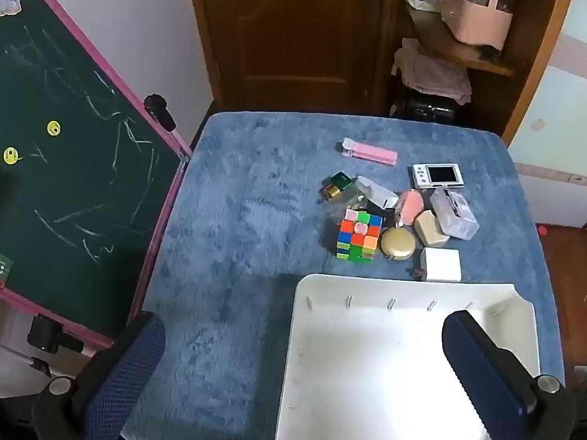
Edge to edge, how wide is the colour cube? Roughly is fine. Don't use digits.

Five centimetres.

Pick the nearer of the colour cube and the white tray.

The white tray.

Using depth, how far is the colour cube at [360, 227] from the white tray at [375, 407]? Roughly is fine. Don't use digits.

Twenty-four centimetres.

